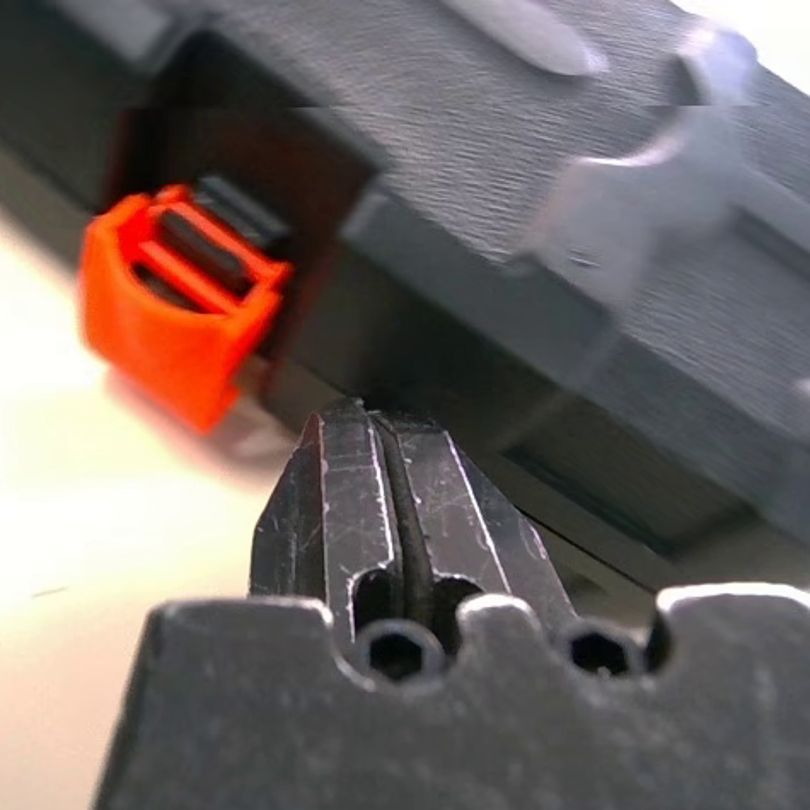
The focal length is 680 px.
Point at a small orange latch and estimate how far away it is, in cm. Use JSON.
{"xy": [179, 297], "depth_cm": 10.4}
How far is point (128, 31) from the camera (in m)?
0.090
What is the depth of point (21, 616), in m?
0.105
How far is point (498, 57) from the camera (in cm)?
10.9
